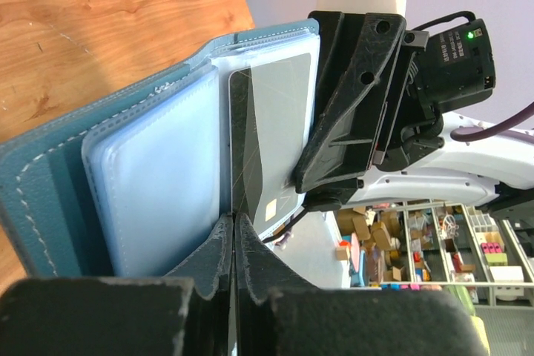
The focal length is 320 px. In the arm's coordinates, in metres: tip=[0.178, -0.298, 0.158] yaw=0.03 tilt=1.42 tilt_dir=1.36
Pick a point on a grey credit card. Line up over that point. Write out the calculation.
Grey credit card: at (269, 107)
Going straight down, the gripper lands at: (54, 249)
Offset right in the picture ≈ -0.020 m, after correcting for the viewing angle (in raw pixels, the point is right of the landing spot)
Offset up in the picture ≈ 0.039 m
Picture right, in the arm's axes = (cos(yaw), sin(yaw)) = (cos(0.03), sin(0.03)) = (1.000, 0.030)
Picture up, in the arm's axes = (-sin(yaw), cos(yaw)) = (-0.030, 1.000)
Move = offset right × picture right + offset up × picture up = -0.020 × (1.000, 0.030) + 0.039 × (-0.030, 1.000) = (-0.021, 0.038) m
New position = tip + move = (0.178, -0.298) + (-0.021, 0.038) = (0.157, -0.260) m
Length of the move = √((-0.021)² + 0.038²) = 0.043 m
Already lined up (within 0.02 m)? 0.043 ≥ 0.02, so no
